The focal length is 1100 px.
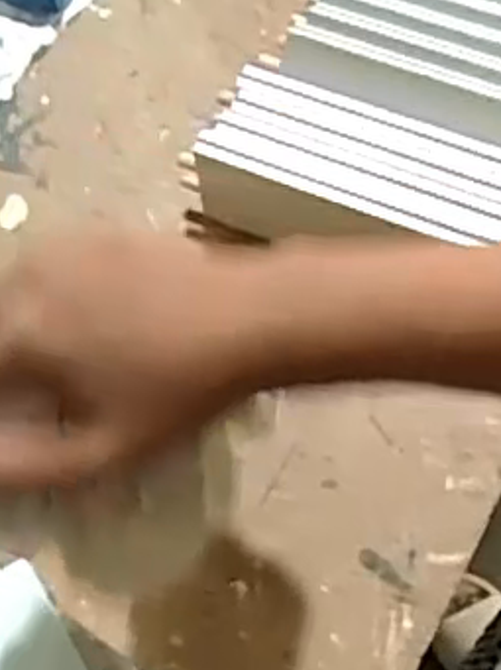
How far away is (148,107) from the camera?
0.722 metres

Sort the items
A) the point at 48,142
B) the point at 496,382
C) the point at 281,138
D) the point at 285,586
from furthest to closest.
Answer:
the point at 48,142 > the point at 281,138 > the point at 285,586 > the point at 496,382

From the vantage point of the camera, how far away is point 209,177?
0.653 metres

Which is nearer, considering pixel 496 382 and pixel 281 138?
pixel 496 382

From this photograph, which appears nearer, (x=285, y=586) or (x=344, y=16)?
(x=285, y=586)

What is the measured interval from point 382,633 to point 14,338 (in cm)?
28.0

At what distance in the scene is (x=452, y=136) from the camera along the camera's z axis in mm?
616

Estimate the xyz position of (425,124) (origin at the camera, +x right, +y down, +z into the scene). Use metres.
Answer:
(0.093, -0.112, 0.620)

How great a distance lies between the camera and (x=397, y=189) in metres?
0.604

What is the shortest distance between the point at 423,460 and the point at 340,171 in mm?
162

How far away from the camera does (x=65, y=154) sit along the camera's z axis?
0.706 metres

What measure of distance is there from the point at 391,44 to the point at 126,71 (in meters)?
0.180

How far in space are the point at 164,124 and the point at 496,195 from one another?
0.226 m

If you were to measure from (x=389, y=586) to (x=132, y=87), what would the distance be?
366 mm

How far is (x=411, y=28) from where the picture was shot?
666 mm

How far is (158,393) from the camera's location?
38.0 centimetres

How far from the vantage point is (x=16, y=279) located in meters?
0.375

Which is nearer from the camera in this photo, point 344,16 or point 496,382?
point 496,382

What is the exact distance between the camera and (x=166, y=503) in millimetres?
417

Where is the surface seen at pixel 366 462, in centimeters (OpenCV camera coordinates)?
(6.3, 7.0, 60.1)

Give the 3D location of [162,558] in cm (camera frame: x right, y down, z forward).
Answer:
(-3.4, 8.7, 42.2)

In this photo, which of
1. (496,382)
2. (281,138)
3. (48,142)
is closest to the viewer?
(496,382)

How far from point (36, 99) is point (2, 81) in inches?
1.17
